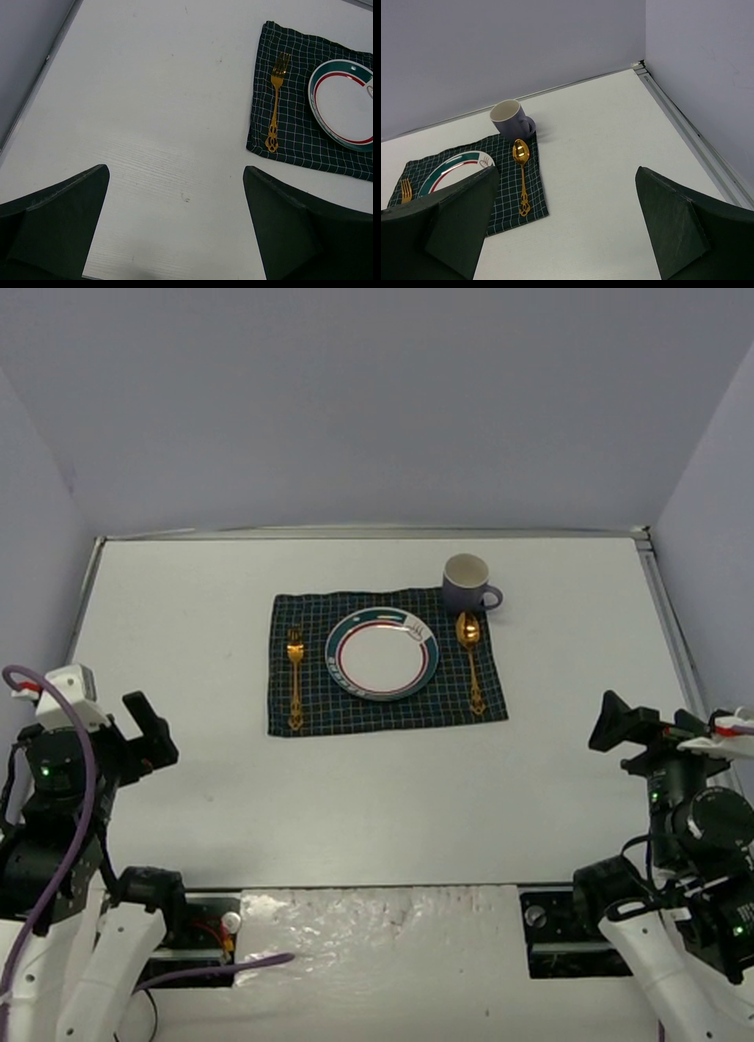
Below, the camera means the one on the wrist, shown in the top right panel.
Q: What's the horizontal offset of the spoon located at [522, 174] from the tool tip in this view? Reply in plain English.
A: Approximately 4.0 inches left.
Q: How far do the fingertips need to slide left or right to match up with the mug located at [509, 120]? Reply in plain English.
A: It comes to 5.1 inches left.
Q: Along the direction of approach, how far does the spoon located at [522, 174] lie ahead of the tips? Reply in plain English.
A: 8.2 inches in the pointing direction.
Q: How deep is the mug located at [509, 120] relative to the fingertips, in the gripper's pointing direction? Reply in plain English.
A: Roughly 11.6 inches.
